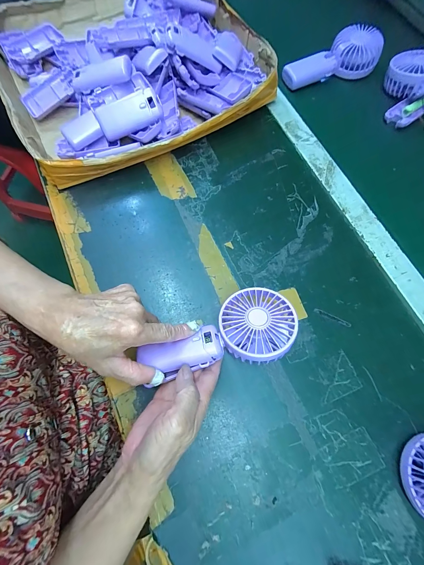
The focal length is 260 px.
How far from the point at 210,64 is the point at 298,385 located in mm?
506

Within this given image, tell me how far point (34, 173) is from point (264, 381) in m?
1.067

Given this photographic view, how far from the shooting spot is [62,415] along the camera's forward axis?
0.275 metres

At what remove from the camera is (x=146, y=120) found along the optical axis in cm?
38.9

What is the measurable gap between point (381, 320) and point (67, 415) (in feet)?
1.312

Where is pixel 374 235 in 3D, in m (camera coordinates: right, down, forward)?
(0.240, -0.070, 0.382)

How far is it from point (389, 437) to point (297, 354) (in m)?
0.137

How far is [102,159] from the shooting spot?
0.365m

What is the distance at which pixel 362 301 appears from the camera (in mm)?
354

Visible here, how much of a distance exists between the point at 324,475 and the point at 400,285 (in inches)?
10.26

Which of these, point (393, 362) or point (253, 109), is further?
point (253, 109)

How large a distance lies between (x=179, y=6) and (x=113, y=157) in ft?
1.139

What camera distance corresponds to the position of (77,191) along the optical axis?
0.404 meters

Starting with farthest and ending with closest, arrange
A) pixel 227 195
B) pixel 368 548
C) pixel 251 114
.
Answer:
pixel 251 114
pixel 227 195
pixel 368 548

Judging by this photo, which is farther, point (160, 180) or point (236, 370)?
point (160, 180)

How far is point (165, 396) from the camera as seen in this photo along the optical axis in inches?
10.96

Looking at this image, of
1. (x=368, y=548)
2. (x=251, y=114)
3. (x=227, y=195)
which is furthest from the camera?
(x=251, y=114)

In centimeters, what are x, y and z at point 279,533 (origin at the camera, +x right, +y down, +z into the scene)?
(7.0, 26.3, 27.0)

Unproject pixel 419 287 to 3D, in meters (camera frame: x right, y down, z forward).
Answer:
(0.286, 0.007, 0.357)

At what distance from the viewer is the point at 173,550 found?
262 mm

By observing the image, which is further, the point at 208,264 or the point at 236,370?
the point at 208,264

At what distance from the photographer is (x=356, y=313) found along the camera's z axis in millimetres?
349

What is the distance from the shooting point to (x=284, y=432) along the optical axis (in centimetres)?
30.1
